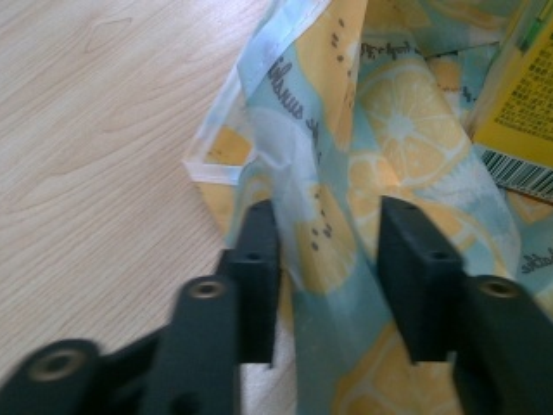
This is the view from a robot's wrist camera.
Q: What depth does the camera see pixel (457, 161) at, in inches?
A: 5.1 inches, roughly.
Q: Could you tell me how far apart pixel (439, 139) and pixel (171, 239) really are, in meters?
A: Somewhere around 0.111 meters.
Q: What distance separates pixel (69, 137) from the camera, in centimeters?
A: The depth is 18.2 centimeters.
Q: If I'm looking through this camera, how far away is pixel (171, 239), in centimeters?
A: Looks like 15.5 centimeters.
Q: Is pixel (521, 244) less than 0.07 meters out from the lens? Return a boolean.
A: false
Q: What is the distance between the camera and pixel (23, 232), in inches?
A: The depth is 6.5 inches.
